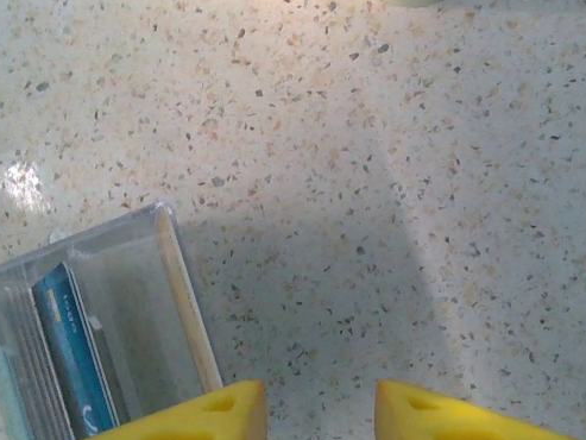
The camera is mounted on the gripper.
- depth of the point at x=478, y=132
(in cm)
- 17.7 centimeters
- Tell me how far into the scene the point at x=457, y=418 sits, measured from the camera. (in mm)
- 70 millimeters
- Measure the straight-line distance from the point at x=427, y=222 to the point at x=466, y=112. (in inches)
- 1.8 inches
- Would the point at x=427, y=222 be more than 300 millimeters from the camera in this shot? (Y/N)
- N
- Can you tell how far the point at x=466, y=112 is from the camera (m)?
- 0.178 meters
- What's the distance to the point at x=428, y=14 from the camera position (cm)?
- 18.1 centimeters
